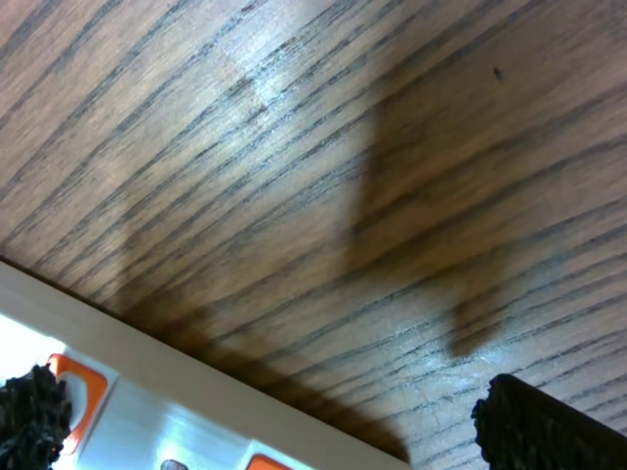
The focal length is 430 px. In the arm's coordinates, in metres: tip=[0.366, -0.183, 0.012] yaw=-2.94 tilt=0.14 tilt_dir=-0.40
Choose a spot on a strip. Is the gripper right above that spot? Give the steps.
Strip: at (192, 418)
Going straight down, the gripper lands at: (288, 344)
Offset right in the image ≈ -0.020 m
Offset up in the image ≈ -0.010 m
Image right, in the arm's axes = (cos(yaw), sin(yaw)) = (cos(-2.94), sin(-2.94)) = (-0.980, -0.200)
Image up, in the arm's axes = (-sin(yaw), cos(yaw)) = (0.200, -0.980)
Move = offset right × image right + offset up × image up = -0.020 × (-0.980, -0.200) + (-0.010) × (0.200, -0.980) = (0.018, 0.014) m
Goal = tip + move = (0.366, -0.183) + (0.018, 0.014) = (0.384, -0.169) m
Distance to move = √(0.018² + 0.014²) = 0.023 m
Lined up (within 0.02 m)? 0.023 ≥ 0.02, so no
